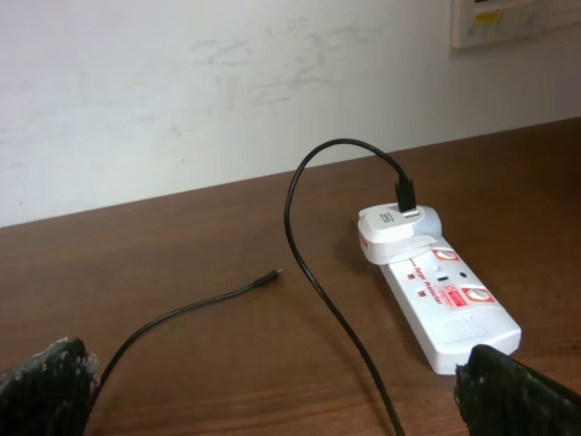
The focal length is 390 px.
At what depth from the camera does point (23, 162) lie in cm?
57.3

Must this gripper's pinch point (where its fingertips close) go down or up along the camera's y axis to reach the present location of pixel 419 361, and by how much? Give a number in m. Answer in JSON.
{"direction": "down", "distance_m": 0.071}

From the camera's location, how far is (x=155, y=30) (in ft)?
1.688

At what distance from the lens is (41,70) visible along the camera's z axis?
1.701 feet

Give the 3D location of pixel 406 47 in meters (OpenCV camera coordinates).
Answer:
(0.166, -0.244, 0.564)

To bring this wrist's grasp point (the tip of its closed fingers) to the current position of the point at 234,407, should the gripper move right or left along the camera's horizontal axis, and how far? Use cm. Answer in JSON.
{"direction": "left", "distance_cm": 3.7}

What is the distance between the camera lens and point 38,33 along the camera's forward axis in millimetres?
497

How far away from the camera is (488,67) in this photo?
59.1cm

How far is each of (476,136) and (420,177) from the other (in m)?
0.177

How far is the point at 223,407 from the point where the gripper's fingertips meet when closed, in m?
0.216

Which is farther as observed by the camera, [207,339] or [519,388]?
[207,339]

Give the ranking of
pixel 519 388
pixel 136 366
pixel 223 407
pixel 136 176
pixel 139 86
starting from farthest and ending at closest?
pixel 136 176
pixel 139 86
pixel 136 366
pixel 223 407
pixel 519 388

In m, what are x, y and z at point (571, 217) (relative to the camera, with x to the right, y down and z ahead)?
(0.294, -0.001, 0.416)

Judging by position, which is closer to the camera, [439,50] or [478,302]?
[478,302]

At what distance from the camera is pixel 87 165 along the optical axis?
0.588 metres

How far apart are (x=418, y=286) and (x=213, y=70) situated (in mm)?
406

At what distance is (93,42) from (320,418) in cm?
52.5

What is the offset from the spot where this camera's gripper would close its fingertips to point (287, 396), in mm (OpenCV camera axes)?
(1, 93, 185)

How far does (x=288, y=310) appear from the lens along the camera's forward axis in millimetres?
358

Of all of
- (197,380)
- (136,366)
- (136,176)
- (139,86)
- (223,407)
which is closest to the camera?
(223,407)

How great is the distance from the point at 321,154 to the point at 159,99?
26.0cm

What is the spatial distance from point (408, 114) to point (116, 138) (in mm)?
445

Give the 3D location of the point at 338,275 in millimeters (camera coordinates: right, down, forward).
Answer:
(47, 57, 392)

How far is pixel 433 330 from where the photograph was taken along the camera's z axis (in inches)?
11.13

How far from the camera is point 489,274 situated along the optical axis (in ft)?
1.176

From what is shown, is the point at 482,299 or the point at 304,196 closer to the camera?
the point at 482,299

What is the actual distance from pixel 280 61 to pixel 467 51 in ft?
0.905
